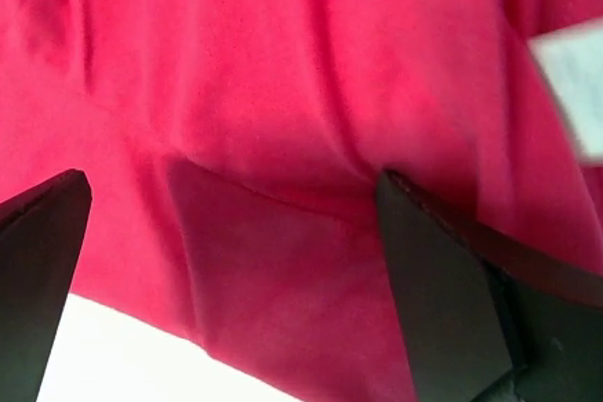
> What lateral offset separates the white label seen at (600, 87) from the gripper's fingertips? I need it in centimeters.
Should be 8.0cm right.
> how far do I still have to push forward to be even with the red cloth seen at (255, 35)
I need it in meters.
0.033m.
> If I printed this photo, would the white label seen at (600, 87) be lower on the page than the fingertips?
No.
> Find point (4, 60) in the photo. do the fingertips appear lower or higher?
The fingertips are lower in the photo.
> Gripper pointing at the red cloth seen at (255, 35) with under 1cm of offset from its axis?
No.
